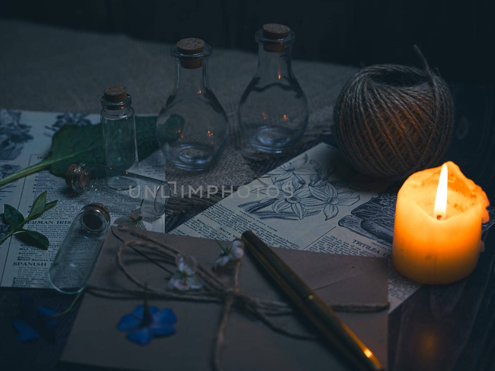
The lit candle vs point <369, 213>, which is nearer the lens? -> The lit candle
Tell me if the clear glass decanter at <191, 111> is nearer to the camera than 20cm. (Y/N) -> N
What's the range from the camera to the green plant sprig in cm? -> Approx. 50.2cm
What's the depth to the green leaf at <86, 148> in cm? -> Approx. 56.8cm
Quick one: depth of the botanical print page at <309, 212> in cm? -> Approx. 51.3cm
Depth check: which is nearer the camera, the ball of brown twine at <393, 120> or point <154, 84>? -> The ball of brown twine at <393, 120>
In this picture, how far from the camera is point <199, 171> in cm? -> Approx. 55.4cm
